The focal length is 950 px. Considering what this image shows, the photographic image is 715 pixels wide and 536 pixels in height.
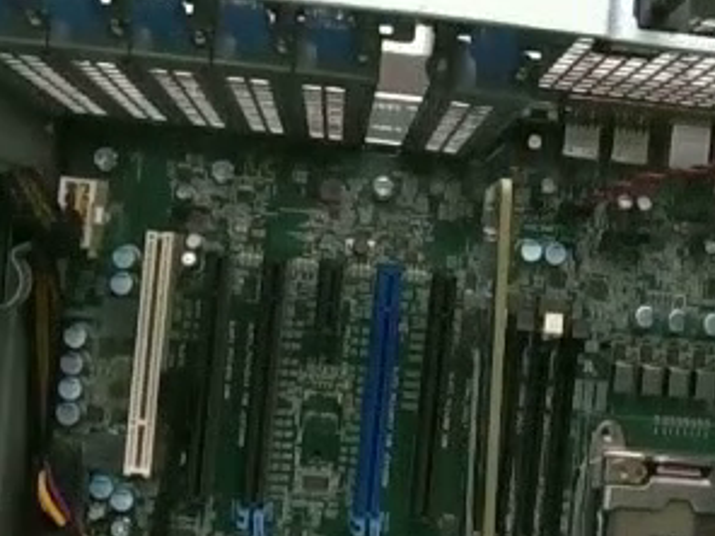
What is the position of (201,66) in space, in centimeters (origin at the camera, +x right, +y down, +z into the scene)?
(-4.0, -5.2, 25.1)

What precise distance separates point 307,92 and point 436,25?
0.04m

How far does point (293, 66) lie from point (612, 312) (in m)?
0.17

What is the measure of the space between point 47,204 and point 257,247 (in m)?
0.09

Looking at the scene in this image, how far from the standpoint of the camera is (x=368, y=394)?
0.34 m

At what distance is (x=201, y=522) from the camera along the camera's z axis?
0.35 m

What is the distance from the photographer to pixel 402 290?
1.156 feet

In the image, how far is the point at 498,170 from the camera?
35.5 centimetres

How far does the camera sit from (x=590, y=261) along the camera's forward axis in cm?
35.5

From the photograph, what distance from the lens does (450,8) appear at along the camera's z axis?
0.20 meters

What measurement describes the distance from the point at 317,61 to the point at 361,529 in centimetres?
17.3

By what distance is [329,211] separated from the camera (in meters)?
0.35

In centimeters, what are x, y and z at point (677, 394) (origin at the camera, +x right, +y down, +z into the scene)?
(11.9, 4.7, 34.6)

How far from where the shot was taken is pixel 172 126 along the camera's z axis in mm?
347

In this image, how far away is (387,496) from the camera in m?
0.35

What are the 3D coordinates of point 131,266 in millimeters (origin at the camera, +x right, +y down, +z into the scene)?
(-81, 0, 347)

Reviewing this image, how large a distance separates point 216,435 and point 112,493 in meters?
0.04

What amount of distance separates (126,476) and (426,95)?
0.18 meters
